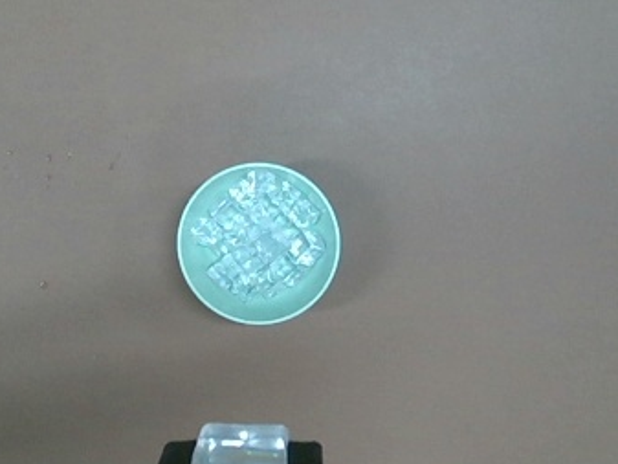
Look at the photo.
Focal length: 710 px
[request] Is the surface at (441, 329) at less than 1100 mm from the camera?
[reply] yes
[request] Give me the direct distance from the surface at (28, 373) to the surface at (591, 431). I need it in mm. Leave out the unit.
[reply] 519
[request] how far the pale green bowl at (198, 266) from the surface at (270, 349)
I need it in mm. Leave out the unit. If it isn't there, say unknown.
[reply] 105
